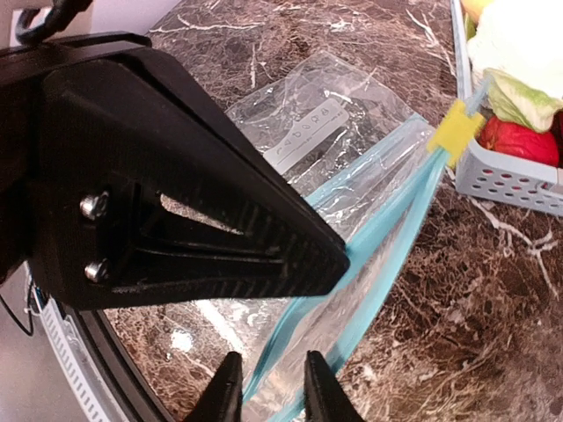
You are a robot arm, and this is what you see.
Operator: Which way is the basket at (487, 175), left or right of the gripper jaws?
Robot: right
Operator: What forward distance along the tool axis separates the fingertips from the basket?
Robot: 4.1 in
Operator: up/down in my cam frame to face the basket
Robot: up
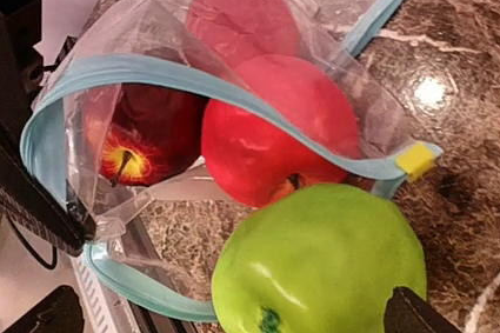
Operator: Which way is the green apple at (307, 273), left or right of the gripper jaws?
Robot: right
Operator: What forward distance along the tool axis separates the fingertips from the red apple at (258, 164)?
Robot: 3.2 in
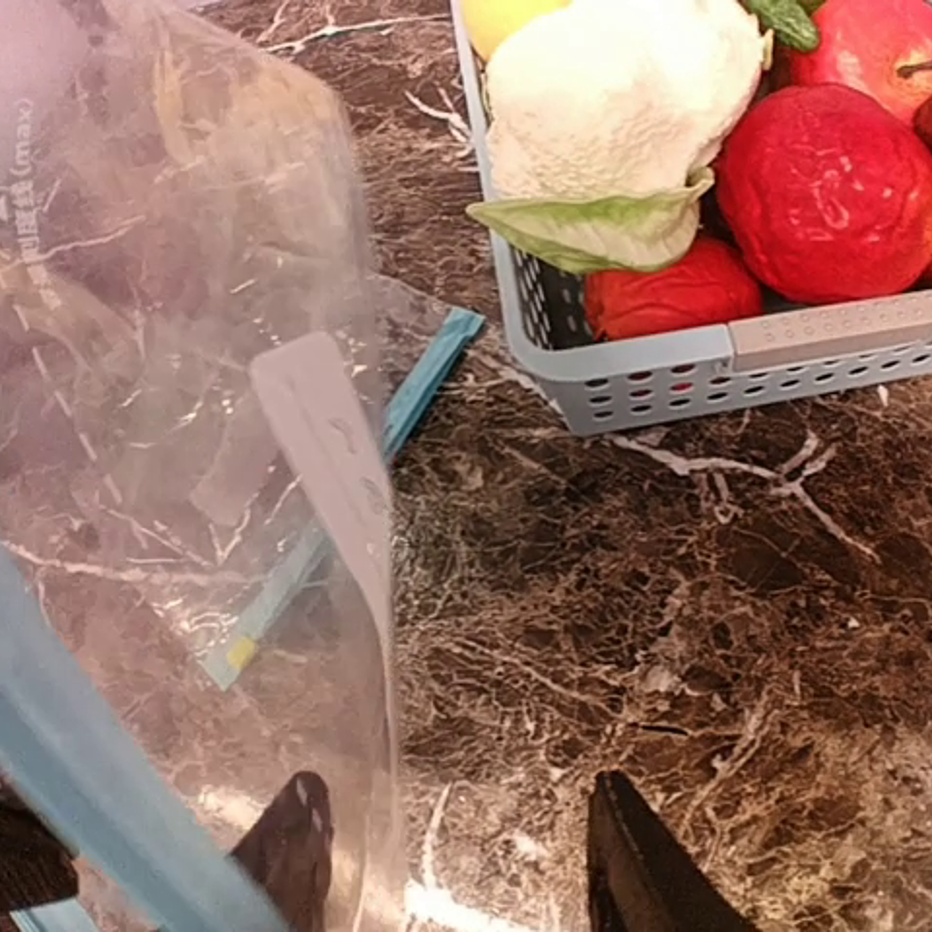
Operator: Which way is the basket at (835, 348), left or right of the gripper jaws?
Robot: right
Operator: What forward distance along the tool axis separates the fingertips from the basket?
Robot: 4.4 in
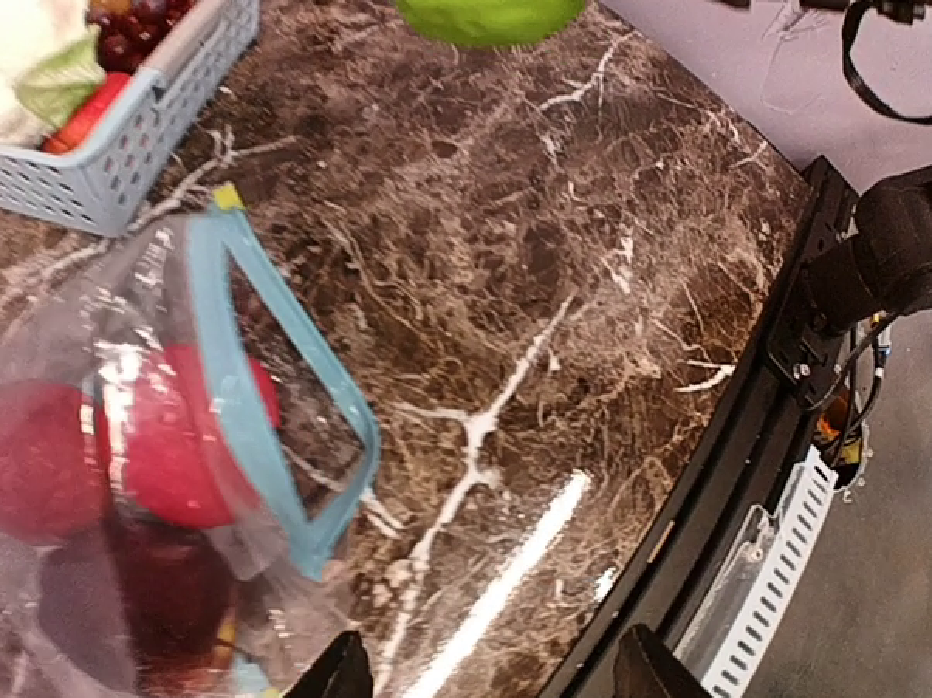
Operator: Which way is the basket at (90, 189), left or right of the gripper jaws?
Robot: left
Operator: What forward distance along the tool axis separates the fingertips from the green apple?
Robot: 4.5 in
